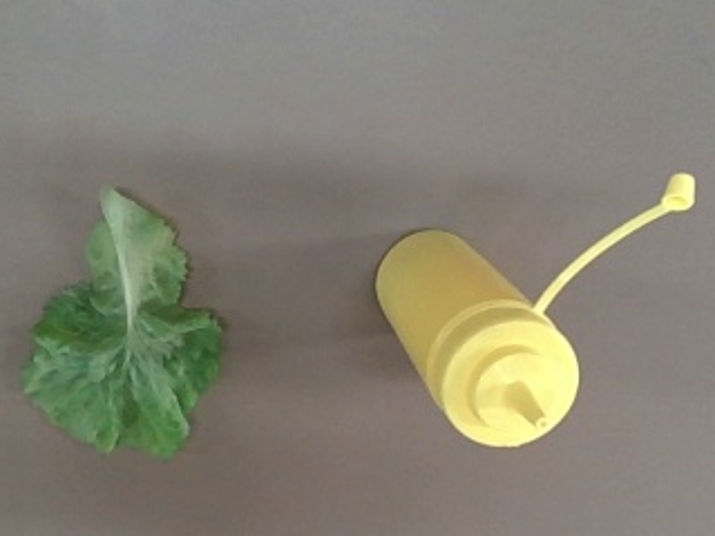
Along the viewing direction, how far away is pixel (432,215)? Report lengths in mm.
Approx. 539 mm.

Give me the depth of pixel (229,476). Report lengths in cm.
Approx. 56.7 cm.

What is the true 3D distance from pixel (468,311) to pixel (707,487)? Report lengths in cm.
Approx. 32.2 cm.

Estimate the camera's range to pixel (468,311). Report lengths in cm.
Approx. 40.3 cm.

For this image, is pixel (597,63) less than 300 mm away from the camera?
Nope.

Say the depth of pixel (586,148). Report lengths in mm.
Approx. 542 mm.

